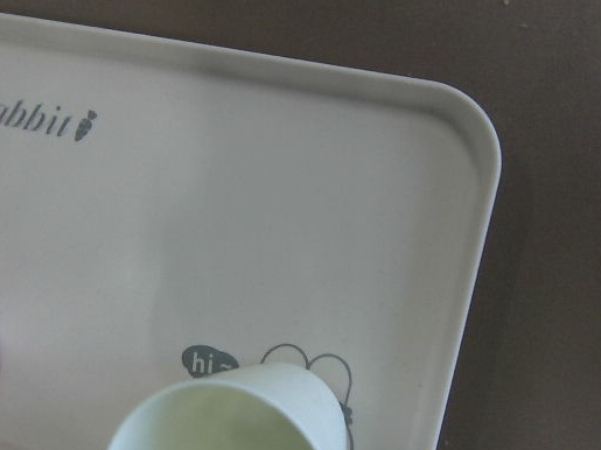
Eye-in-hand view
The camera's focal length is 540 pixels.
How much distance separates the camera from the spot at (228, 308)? Somewhere near 24.7 cm.
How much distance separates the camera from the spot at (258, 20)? Somewhere near 25.6 cm.
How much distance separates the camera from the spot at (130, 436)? Somewhere near 19.1 cm.
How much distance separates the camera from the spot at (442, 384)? Somewhere near 22.5 cm.
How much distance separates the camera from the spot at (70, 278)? Somewhere near 26.4 cm.
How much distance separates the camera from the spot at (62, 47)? Somewhere near 27.4 cm.
